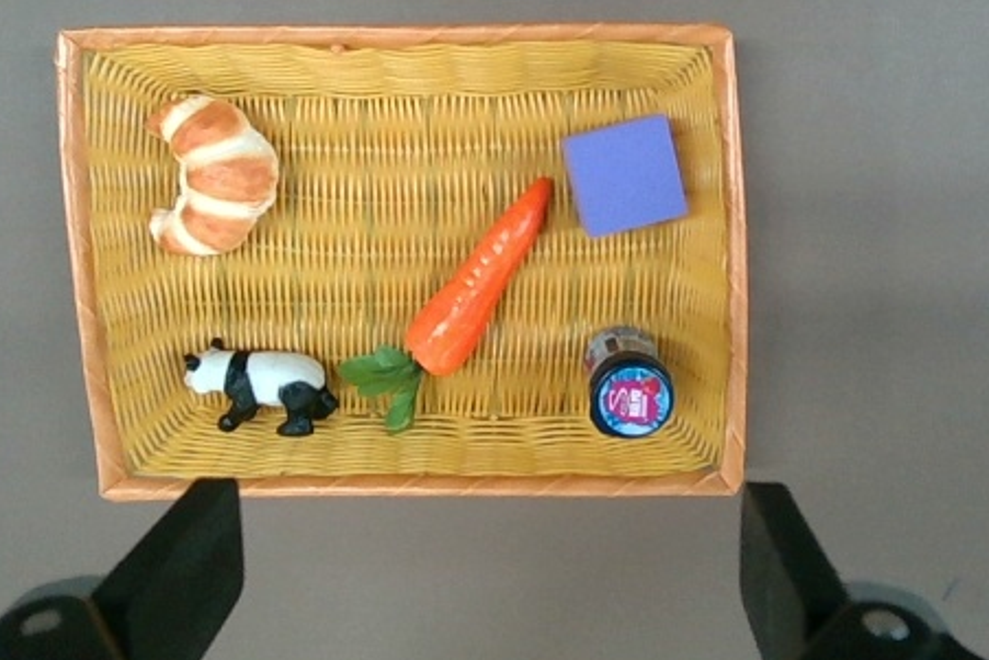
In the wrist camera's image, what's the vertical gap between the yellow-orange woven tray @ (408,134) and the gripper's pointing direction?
Up 3.0 inches
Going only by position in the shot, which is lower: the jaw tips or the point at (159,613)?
The point at (159,613)
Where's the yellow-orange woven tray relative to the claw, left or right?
Left
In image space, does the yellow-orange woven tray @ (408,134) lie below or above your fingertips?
Above
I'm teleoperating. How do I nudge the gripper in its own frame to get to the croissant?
Left 7.1 inches; up 2.5 inches; forward 13.7 inches
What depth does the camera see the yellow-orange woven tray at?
21.8 inches
